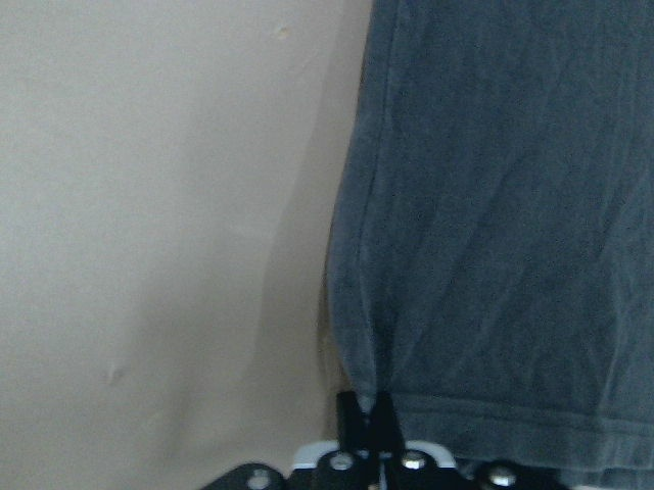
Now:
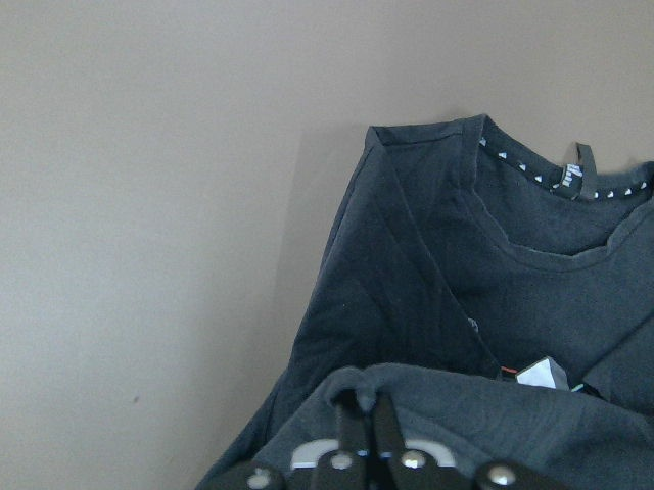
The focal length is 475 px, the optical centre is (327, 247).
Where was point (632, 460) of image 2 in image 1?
out of view
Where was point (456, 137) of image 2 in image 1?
out of view
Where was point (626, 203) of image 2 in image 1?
out of view
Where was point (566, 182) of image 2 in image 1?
out of view
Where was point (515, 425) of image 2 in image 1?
out of view
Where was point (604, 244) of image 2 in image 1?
out of view
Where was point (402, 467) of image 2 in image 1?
on the gripper
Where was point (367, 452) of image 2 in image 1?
on the gripper
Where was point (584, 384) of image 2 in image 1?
out of view
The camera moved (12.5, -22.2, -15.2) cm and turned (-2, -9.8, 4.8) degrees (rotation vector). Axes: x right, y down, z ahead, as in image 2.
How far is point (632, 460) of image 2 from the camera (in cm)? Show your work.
In image 1: out of view, so can't triangulate
Depth by eye ≈ 20.0 cm
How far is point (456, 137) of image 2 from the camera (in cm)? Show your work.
In image 1: out of view, so can't triangulate
Depth by eye ≈ 32.7 cm
